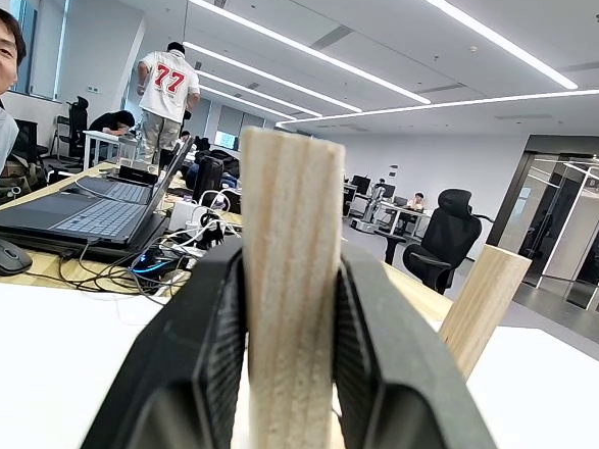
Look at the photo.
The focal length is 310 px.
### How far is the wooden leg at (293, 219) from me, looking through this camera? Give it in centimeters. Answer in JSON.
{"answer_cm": 7.3}

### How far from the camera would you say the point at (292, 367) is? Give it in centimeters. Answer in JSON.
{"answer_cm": 7.8}

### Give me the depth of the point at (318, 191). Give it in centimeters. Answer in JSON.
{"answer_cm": 7.3}

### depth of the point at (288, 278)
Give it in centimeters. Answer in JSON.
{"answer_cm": 7.4}

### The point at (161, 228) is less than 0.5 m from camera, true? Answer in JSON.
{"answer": false}

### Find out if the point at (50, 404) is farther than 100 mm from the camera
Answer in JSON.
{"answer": true}

